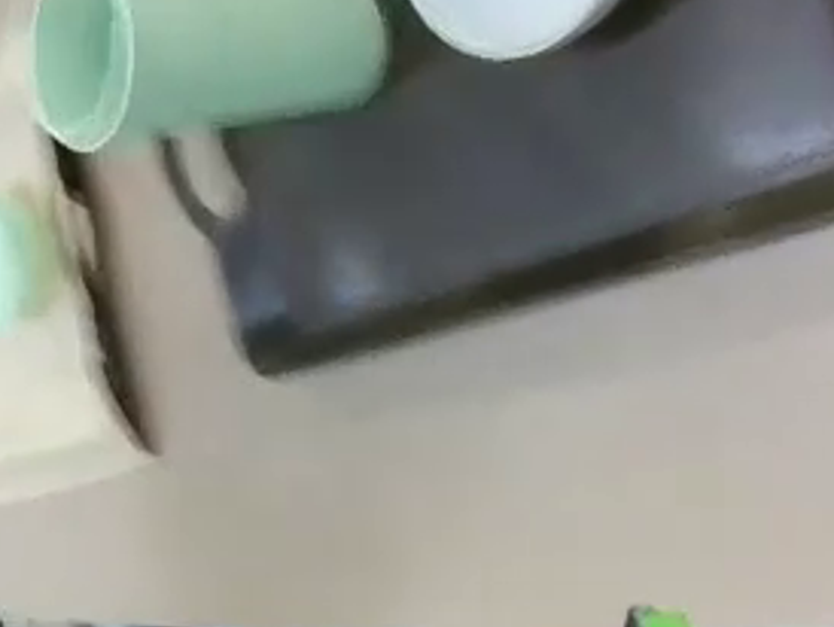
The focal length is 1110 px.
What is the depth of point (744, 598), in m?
0.441
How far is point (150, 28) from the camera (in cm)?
42.9
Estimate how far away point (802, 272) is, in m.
0.399
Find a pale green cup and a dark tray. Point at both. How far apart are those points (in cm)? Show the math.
Pale green cup: at (153, 41), depth ≈ 43.0 cm
Dark tray: at (722, 117), depth ≈ 41.0 cm
Difference in the image plane ≈ 22.8 cm
Depth difference = 43.0 - 41.0 = 2.0 cm
Total distance = √(difference in the image plane² + depth difference²) = √(22.8² + 2.0²) = 22.9 cm
